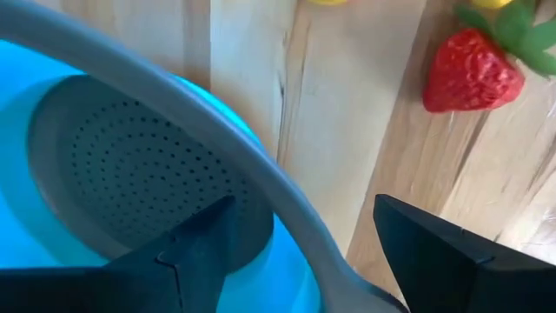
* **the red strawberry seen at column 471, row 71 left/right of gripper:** right
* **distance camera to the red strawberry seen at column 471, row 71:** 9.8 centimetres
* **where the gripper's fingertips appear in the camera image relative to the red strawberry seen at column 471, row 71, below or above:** below
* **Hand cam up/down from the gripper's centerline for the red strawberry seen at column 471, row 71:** up
